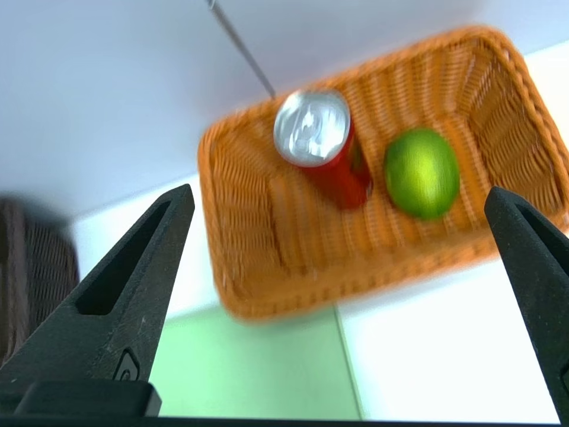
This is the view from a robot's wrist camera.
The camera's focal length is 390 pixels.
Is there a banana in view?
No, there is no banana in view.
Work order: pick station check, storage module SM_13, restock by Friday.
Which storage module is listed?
SM_13
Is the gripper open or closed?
It's open.
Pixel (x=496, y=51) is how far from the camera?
310 mm
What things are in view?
Basket, red can, green fruit, green mat, gripper fingers
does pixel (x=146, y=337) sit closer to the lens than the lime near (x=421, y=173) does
yep
